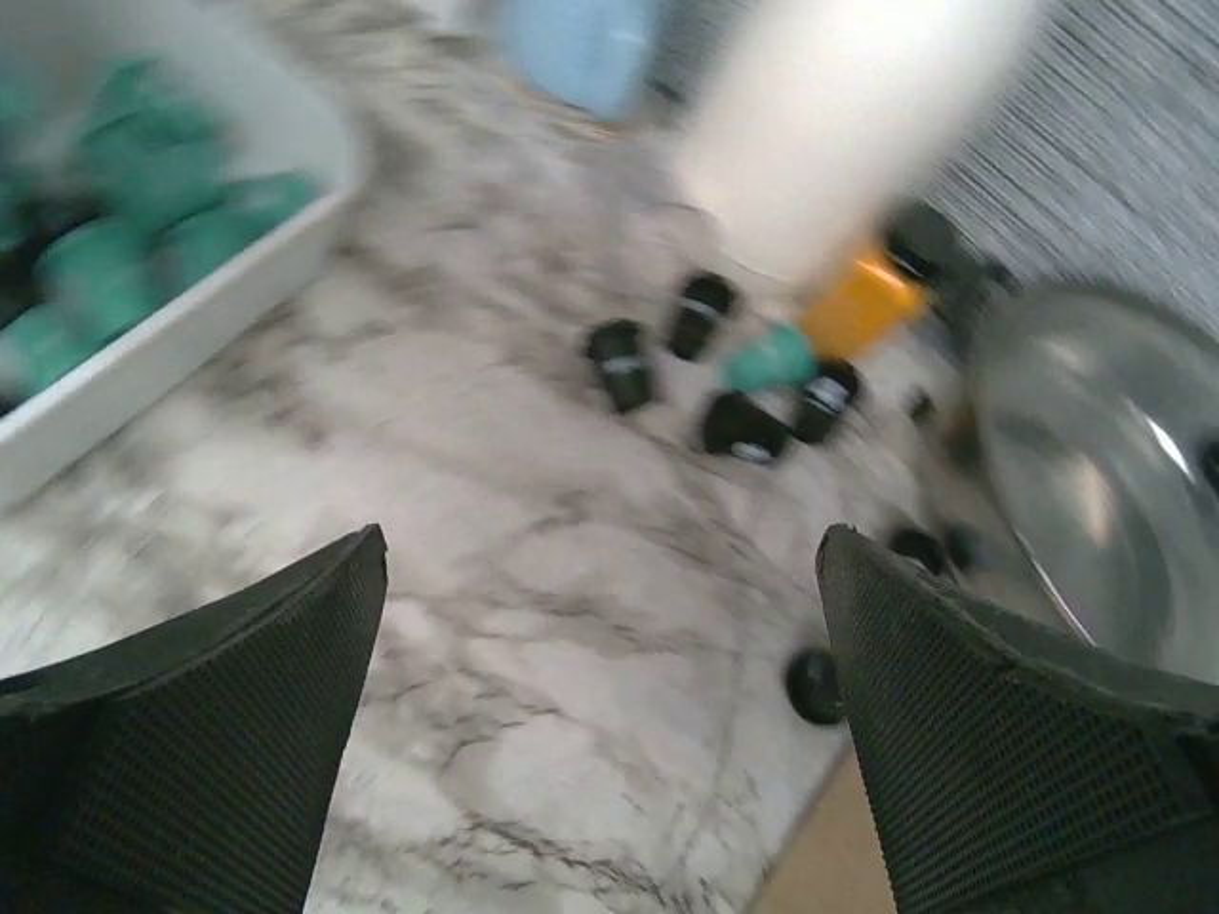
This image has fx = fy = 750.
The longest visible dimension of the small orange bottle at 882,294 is 3.8 inches.
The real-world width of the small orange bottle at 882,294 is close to 1.7 inches.
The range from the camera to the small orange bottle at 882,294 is 14.9 inches.
